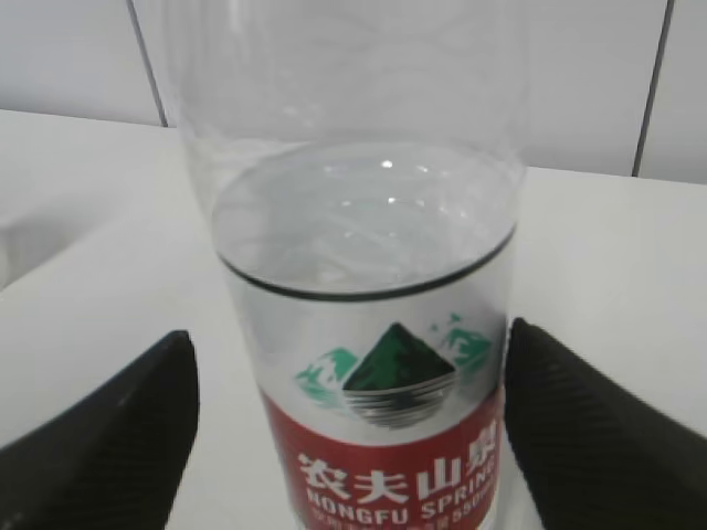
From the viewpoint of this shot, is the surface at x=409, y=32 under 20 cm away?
nope
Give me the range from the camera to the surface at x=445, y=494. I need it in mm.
126
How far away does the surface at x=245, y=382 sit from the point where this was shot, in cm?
24.6
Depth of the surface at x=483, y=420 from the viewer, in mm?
121
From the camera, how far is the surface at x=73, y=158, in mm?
490
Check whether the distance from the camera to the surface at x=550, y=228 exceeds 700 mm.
nope
